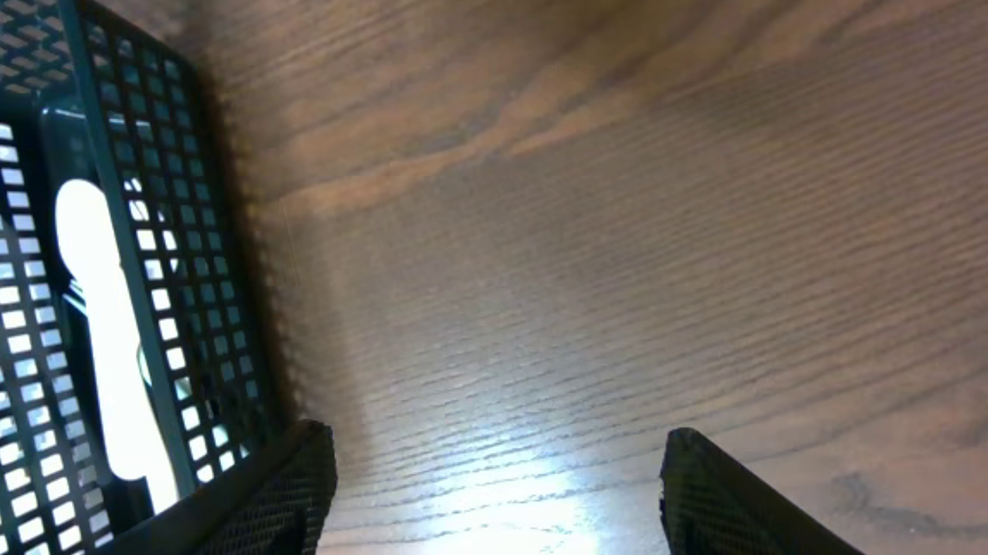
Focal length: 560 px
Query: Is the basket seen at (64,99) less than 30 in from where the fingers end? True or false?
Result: true
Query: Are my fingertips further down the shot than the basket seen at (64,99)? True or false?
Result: true
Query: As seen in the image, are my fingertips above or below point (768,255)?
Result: below
